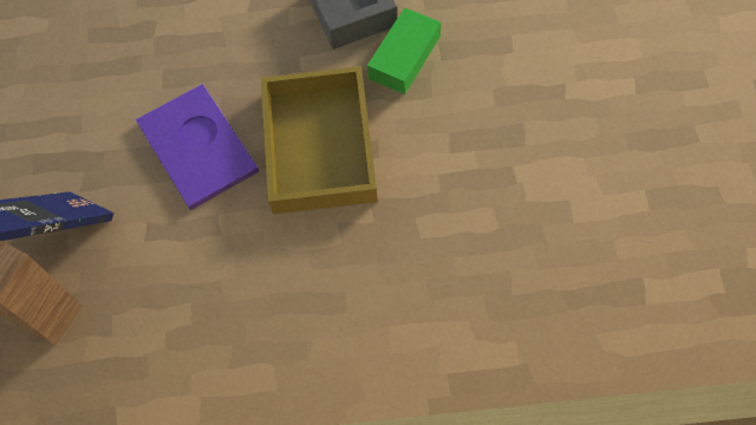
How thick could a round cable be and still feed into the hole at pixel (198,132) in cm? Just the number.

4.0

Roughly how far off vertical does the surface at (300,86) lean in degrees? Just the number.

2

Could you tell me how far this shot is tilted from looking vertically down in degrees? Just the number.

25

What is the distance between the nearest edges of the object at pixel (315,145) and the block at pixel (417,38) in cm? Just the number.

0.7

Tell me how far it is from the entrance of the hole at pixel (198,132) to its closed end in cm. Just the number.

0.4

